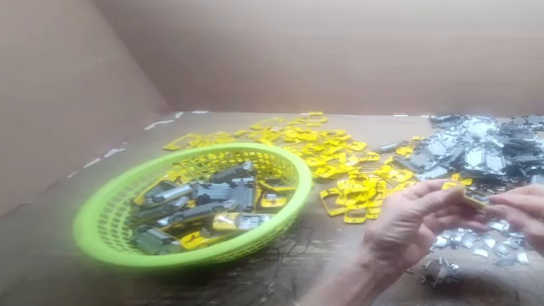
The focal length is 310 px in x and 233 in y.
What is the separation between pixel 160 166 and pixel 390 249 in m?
0.355

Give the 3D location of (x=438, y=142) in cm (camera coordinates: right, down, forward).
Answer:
(25.3, -2.9, 46.5)

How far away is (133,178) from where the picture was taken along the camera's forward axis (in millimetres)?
489

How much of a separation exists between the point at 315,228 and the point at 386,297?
0.499ft

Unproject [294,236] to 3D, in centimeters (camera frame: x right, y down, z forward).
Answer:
(2.3, 13.8, 41.1)

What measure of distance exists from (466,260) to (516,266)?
2.25 inches

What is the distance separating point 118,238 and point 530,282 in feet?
1.449

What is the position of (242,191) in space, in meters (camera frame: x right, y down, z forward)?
(-0.032, 0.061, 0.422)

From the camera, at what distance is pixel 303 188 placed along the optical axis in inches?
14.81

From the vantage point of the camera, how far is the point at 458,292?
262mm

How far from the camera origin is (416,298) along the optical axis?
275 mm

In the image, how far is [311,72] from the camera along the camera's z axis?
696 mm

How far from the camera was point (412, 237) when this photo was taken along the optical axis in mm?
234

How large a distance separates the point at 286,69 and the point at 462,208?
0.558 m

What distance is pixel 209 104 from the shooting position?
81.1 cm

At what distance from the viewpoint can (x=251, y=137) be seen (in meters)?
0.677

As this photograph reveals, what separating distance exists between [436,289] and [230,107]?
2.130 ft

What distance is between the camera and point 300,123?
2.280ft
